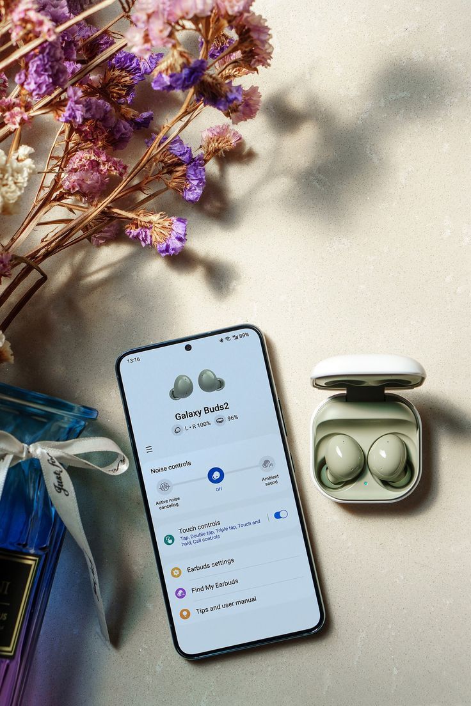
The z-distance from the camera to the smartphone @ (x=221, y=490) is 45.7 centimetres.
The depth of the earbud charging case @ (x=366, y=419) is 44.3 centimetres.
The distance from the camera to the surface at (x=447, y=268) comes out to 45.7 centimetres.
